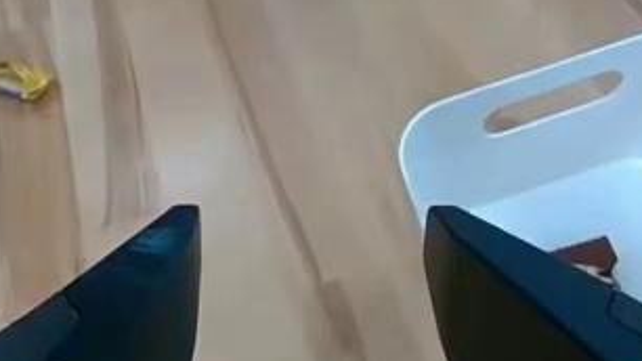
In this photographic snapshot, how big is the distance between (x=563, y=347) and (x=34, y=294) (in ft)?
0.968

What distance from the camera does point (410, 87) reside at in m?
0.356

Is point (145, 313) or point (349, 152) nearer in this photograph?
point (145, 313)

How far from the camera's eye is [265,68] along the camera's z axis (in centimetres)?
37.4

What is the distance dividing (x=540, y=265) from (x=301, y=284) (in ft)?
0.740

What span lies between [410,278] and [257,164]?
94 mm

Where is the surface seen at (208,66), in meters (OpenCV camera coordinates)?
(-0.064, -0.065, 0.381)

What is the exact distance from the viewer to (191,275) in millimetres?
92

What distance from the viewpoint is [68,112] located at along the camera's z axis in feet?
1.231

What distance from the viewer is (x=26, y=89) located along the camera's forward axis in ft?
1.242

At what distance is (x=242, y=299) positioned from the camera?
306 millimetres

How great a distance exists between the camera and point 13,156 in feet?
1.193

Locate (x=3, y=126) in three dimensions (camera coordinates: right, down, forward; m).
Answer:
(-0.182, -0.030, 0.376)

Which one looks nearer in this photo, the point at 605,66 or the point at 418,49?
the point at 605,66

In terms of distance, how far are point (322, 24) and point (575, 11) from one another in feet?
0.446

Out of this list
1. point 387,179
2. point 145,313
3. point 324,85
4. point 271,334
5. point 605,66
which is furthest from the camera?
point 324,85

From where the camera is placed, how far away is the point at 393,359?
11.26 inches

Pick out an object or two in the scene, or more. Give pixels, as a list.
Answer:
- brown bar (584,257)
